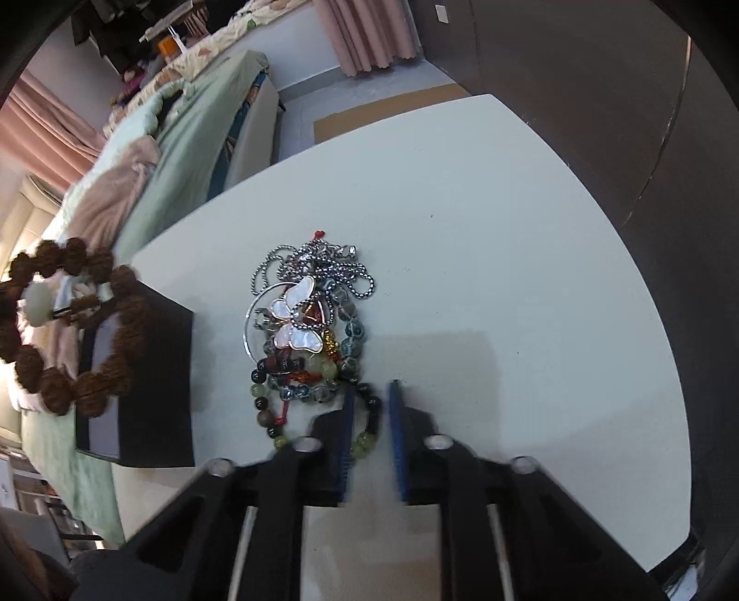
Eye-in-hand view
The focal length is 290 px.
The picture puts point <282, 195> at a depth of 204 mm.
The picture puts point <269, 328> at a depth of 159 mm.
The picture puts point <173, 169> at a depth of 385 mm.
The picture puts point <481, 316> at a depth of 127 mm.
The picture puts point <191, 147> at a depth of 436 mm.
The picture puts point <357, 481> at a depth of 117 mm.
